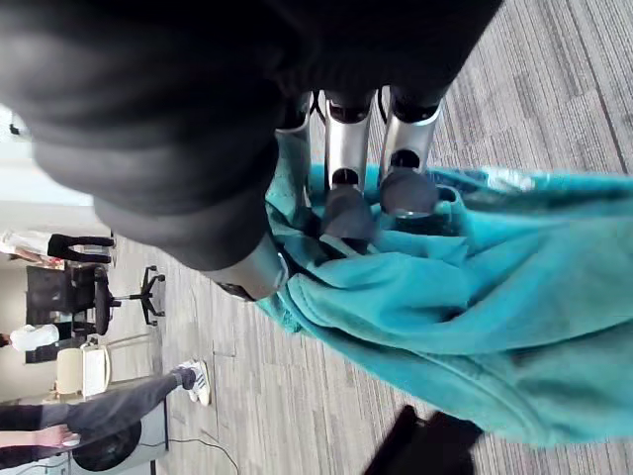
- distance from the spot at [317, 70] to the spot at [574, 450] (centimeters): 71.4
- distance from the spot at [554, 353] to the spot at [190, 262] (centimeters): 13.0
- distance from the spot at [242, 182] to the spot at [252, 255] (centimeters): 2.7
- depth at the spot at [242, 182] (centimeters): 6.7
- which nearer the spot at [554, 353] vs the spot at [190, 262]: spot at [190, 262]
- farthest of the spot at [366, 337] and the spot at [574, 450]: spot at [574, 450]
